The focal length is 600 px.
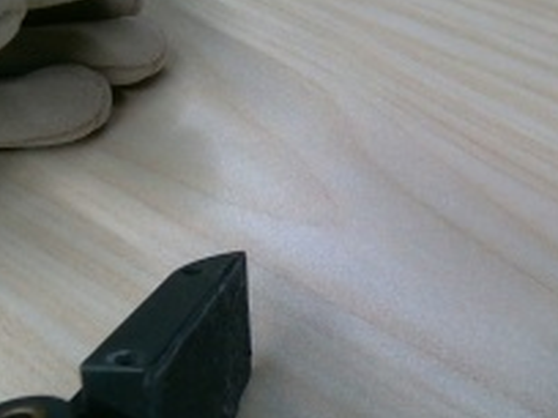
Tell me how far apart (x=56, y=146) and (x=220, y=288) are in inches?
3.21

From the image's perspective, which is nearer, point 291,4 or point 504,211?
point 504,211

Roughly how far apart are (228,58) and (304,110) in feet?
0.086

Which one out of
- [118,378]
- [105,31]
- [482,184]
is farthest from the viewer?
[105,31]

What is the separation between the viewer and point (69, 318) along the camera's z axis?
0.400 ft

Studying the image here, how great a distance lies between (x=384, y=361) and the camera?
10.7cm

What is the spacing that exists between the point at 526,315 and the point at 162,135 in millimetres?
90

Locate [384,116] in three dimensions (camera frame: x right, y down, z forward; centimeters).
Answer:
(2.5, -2.2, 13.8)

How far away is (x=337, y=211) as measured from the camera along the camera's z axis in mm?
126

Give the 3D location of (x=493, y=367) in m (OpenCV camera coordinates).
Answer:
(0.039, 0.029, 0.103)

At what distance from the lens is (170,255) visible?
0.126 m

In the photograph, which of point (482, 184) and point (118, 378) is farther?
point (482, 184)

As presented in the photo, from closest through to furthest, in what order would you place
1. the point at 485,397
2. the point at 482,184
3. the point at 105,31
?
the point at 485,397, the point at 482,184, the point at 105,31

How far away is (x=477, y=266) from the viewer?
0.114m

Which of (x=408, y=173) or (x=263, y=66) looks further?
(x=263, y=66)

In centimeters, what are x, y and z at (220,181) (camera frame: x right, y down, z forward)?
(-1.2, -0.6, 13.4)

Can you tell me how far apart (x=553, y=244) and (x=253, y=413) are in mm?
68

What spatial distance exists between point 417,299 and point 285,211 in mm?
34

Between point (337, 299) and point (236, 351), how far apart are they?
34 mm

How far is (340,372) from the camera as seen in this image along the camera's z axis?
10.7 centimetres

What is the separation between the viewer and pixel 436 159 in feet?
0.424

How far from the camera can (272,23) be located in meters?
0.160

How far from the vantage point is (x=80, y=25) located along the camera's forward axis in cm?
14.6
